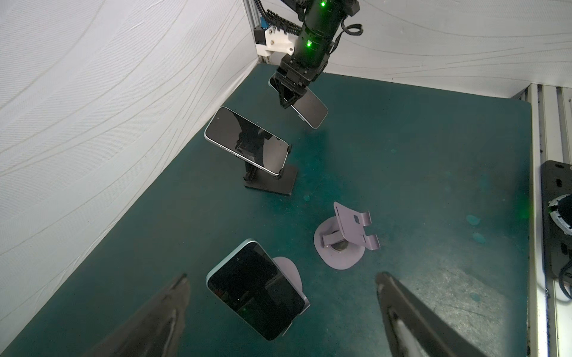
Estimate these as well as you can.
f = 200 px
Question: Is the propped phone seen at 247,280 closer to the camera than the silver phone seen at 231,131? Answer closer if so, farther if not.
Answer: Closer

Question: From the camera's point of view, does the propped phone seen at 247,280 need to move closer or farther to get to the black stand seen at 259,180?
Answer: Farther

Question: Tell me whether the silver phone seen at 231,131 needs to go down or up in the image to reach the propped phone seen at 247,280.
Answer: Down

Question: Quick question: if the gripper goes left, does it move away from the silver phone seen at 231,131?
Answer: No

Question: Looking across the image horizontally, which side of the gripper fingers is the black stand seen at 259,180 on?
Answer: Left

